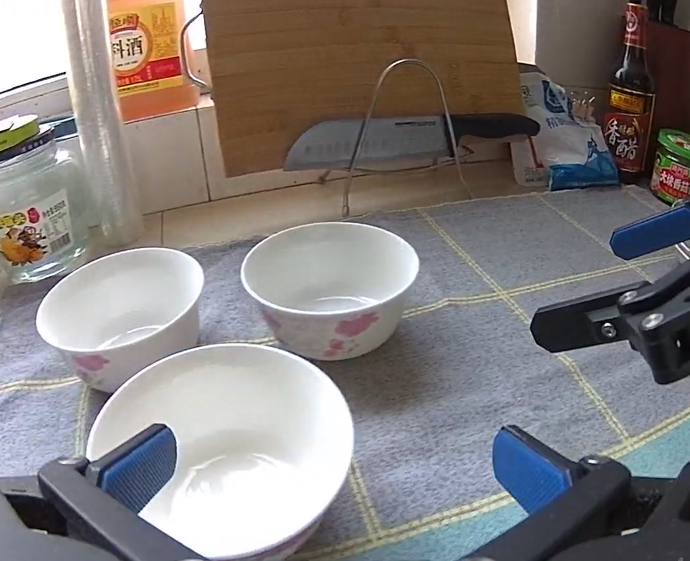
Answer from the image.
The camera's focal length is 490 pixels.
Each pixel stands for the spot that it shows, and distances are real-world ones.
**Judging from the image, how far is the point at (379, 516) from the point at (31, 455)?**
20.5 centimeters

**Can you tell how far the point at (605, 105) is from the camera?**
56.4 centimeters

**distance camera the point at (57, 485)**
8.0 centimeters

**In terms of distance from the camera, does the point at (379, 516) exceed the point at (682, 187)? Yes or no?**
No

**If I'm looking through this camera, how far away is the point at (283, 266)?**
33.4 centimeters

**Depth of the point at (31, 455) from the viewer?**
23.2 centimeters

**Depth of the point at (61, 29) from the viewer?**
34.2 centimeters

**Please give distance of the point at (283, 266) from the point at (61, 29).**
30.5 centimeters

